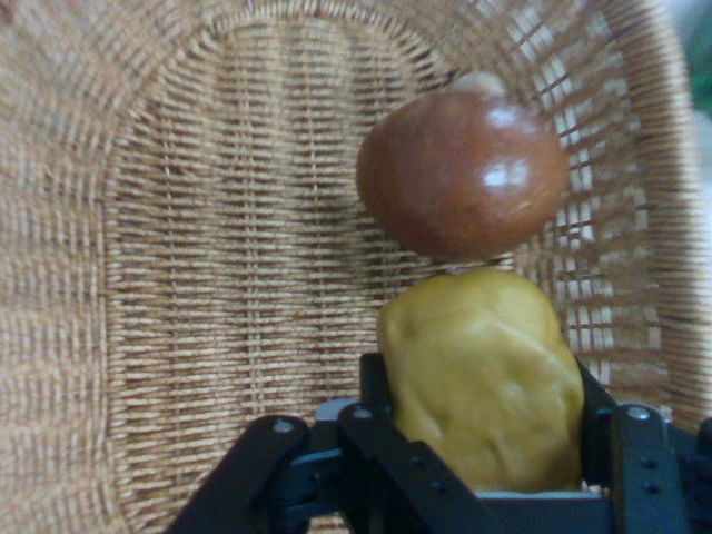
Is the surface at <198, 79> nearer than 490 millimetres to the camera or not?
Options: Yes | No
Yes

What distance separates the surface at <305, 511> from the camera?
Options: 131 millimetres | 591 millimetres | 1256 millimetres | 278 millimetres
131 millimetres

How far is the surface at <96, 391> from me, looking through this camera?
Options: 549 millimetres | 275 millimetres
275 millimetres

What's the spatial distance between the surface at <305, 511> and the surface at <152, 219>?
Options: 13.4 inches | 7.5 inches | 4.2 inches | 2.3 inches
7.5 inches

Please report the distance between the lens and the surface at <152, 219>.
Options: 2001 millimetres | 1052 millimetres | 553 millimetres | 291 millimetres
291 millimetres

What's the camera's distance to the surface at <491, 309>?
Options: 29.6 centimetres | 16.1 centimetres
16.1 centimetres

